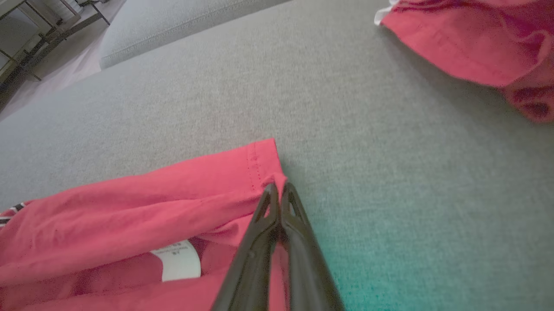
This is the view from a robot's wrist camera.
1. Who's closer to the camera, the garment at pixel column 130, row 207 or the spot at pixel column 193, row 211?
the spot at pixel column 193, row 211
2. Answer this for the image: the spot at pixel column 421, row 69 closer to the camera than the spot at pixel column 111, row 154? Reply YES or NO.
YES
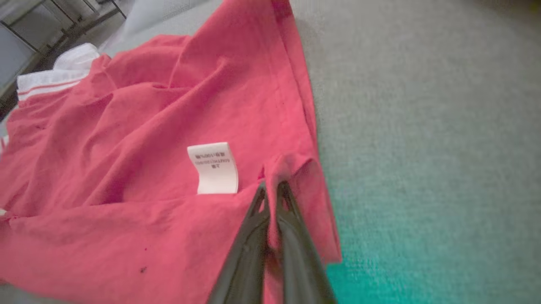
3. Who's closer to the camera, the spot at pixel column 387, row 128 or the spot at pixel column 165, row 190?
the spot at pixel column 387, row 128
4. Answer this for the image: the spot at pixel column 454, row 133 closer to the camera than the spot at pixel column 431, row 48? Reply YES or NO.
YES
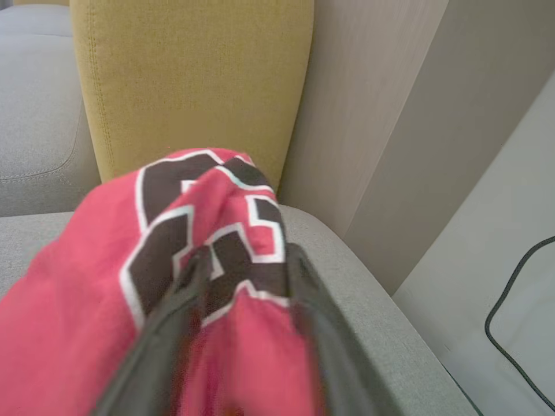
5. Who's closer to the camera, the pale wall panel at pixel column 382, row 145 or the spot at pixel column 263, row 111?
the pale wall panel at pixel column 382, row 145
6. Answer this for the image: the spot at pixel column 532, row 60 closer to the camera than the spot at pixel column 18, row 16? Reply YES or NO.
YES
